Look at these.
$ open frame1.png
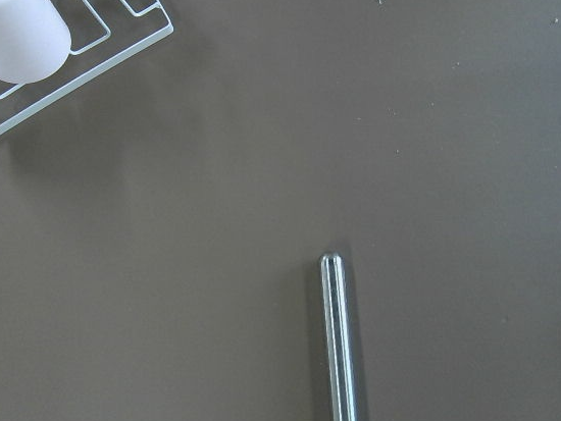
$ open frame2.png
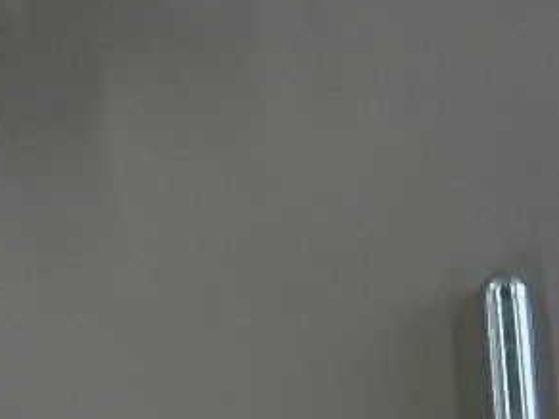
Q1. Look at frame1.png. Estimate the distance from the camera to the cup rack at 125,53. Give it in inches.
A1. 19

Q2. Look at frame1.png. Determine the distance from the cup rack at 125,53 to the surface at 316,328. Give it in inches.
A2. 13

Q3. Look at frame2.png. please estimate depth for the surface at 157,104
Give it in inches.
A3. 18

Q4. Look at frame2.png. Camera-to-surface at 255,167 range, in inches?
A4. 18

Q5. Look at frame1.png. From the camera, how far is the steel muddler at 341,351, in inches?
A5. 17

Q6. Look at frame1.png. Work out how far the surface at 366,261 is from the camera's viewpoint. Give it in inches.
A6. 18

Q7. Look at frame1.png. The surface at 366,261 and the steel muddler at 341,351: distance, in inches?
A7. 3

